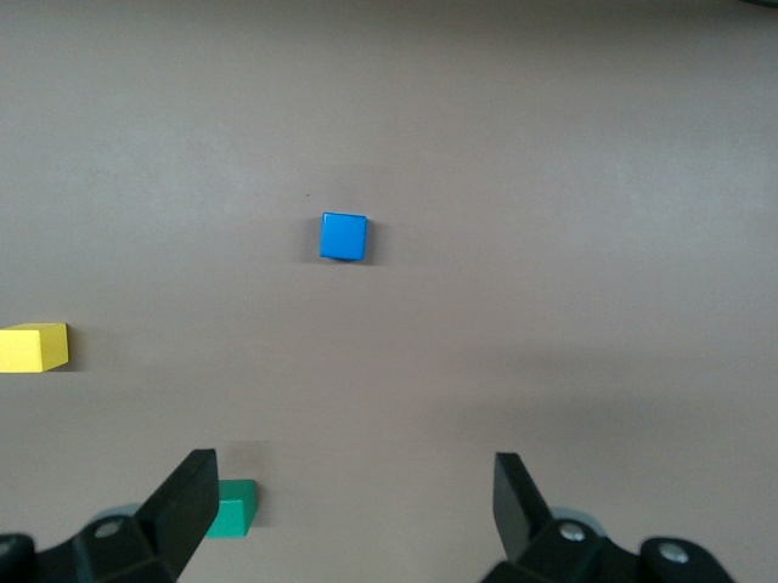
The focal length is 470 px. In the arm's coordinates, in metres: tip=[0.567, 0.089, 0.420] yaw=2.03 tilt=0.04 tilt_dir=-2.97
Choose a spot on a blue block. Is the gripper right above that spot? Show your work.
Blue block: pixel (344, 231)
Where the gripper would land: (376, 315)
Gap right in the image: about -0.034 m
Gap up in the image: about 0.101 m
Image right, in the arm's axes = (cos(yaw), sin(yaw)) = (cos(2.03), sin(2.03)) = (-0.443, 0.896)
Image up, in the arm's axes = (-sin(yaw), cos(yaw)) = (-0.896, -0.443)
Move = gap right * image right + gap up * image up = -0.034 * (-0.443, 0.896) + 0.101 * (-0.896, -0.443) = (-0.075, -0.075) m
New position = tip + move = (0.567, 0.089) + (-0.075, -0.075) = (0.492, 0.014) m
Length of the move = sqrt((-0.075)^2 + (-0.075)^2) = 0.106 m
Lined up (within 0.02 m)? 0.106 >= 0.02, so no
